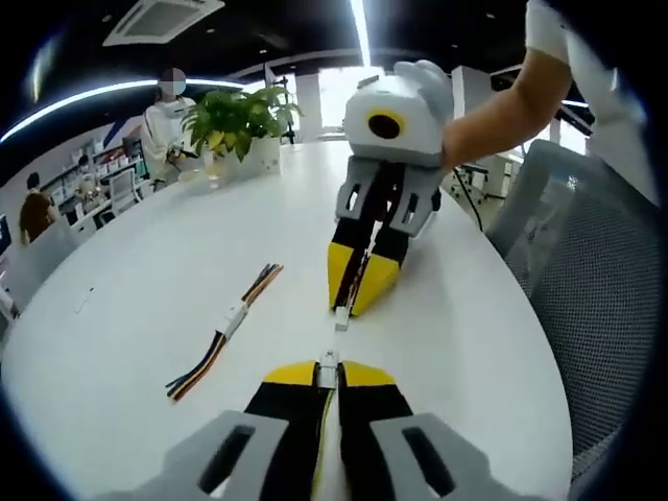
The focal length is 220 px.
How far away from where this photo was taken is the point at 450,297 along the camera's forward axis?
0.172 metres

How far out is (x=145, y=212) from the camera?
20.66 inches

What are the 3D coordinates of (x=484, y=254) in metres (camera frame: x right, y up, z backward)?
(0.185, 0.006, -0.221)

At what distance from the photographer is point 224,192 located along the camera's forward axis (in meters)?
0.521

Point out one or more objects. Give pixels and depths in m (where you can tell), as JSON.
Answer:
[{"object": "mesh chair", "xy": [585, 303]}, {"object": "joined spare cable", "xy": [224, 329]}, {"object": "socket", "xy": [341, 317], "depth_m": 0.158}, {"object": "white counter", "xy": [136, 282]}, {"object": "potted plant", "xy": [235, 118], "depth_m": 0.493}]

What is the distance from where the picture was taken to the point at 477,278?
188 mm

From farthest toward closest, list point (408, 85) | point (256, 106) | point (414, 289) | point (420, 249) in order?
point (256, 106) > point (420, 249) > point (414, 289) > point (408, 85)

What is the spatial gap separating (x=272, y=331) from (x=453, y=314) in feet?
0.473

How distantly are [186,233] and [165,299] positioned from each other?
17.8 centimetres

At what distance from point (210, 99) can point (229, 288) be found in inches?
25.48

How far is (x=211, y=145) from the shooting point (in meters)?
0.478

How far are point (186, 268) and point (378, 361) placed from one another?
0.797 feet

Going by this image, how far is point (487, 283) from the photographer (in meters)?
0.181

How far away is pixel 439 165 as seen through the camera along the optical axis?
0.498 ft

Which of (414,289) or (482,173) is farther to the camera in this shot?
(482,173)

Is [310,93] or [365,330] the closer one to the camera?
[365,330]

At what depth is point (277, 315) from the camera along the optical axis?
0.561 ft

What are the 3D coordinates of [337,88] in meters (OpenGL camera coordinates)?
(0.122, 3.960, -3.980)
